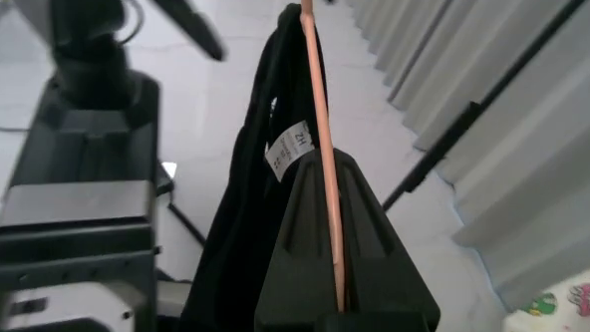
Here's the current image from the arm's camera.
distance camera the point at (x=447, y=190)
Around 1589 millimetres

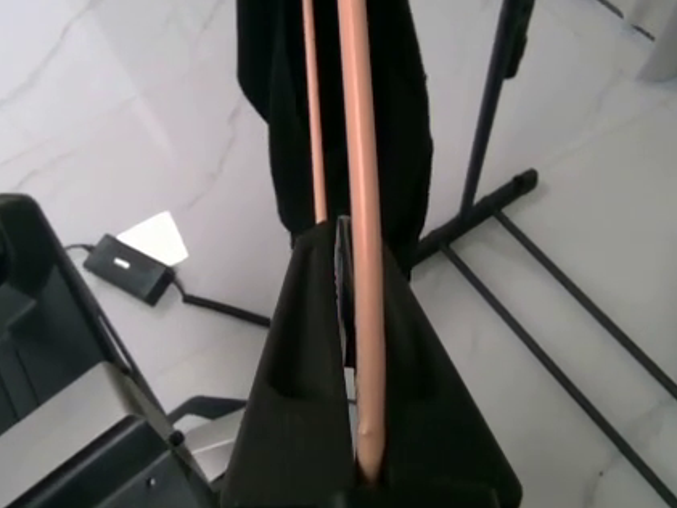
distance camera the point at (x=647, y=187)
Around 1191 millimetres

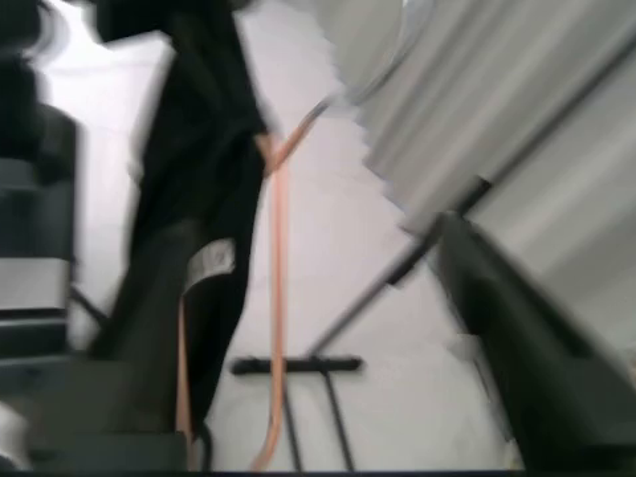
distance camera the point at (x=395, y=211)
Around 1904 millimetres

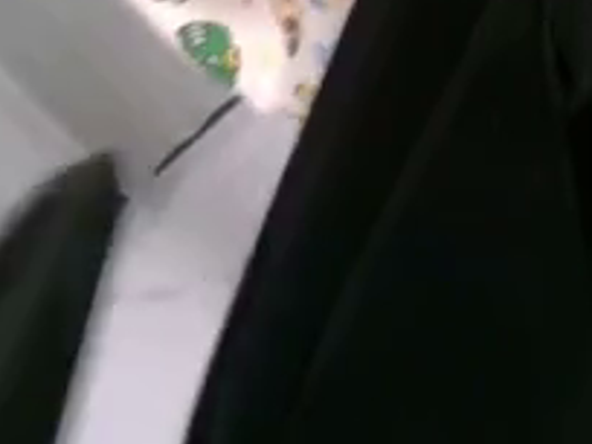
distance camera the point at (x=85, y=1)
Around 1378 millimetres

